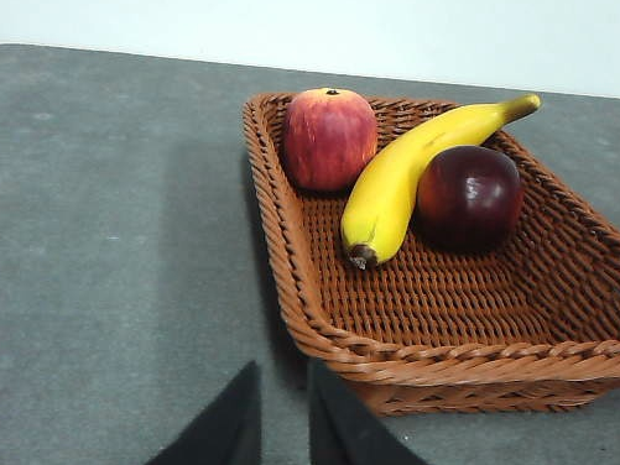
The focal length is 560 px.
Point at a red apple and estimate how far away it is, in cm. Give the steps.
Position in the image: (331, 123)
Endpoints: (329, 88), (329, 191)
Apparent size = 191 - 88 = 103 px
Actual size ~ 7.3 cm
Distance from the camera = focal length * actual size / apparent size = 560 * 7.3 / 103 = 39.7 cm
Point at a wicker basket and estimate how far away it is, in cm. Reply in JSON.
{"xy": [545, 322], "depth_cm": 32.1}
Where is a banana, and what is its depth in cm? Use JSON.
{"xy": [378, 213], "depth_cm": 33.0}
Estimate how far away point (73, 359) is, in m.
0.272
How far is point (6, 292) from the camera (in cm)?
30.6
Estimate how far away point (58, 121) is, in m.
0.501
